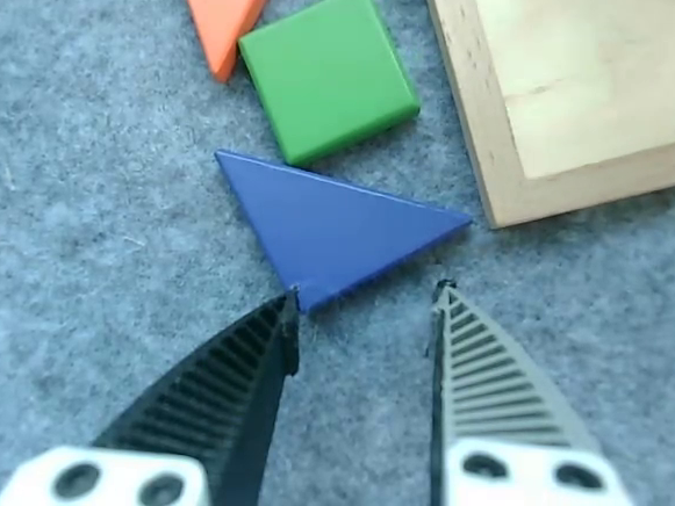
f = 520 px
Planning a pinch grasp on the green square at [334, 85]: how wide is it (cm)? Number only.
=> 3.4
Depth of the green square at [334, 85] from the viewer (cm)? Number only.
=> 12.6
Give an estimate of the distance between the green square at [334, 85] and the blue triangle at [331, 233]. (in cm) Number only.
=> 3.6
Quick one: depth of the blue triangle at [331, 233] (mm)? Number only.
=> 123
